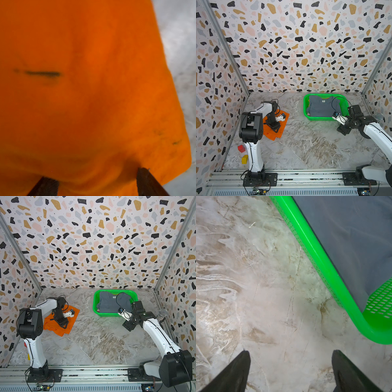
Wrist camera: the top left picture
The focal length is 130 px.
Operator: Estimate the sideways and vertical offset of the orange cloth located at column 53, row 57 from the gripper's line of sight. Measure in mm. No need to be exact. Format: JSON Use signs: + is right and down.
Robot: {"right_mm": -19, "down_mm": -76}
